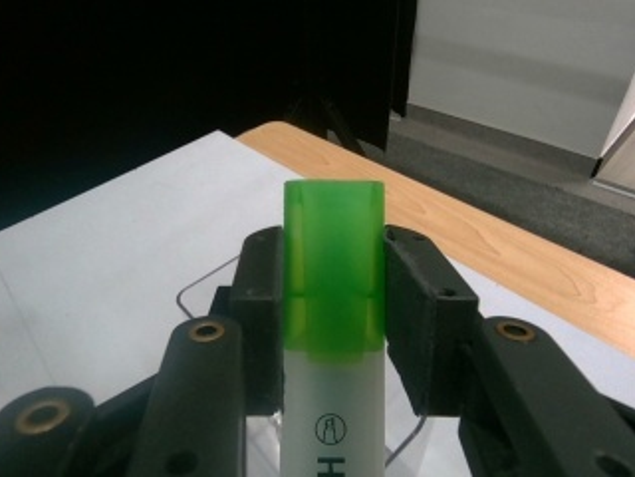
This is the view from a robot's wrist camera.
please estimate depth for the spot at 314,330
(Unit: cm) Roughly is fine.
8 cm

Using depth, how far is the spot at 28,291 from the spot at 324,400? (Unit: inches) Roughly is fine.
15 in

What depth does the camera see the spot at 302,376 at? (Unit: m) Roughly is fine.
0.08 m

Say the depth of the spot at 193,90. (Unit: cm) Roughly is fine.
104 cm

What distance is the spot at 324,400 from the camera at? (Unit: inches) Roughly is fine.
3 in

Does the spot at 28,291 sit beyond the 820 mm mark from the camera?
no

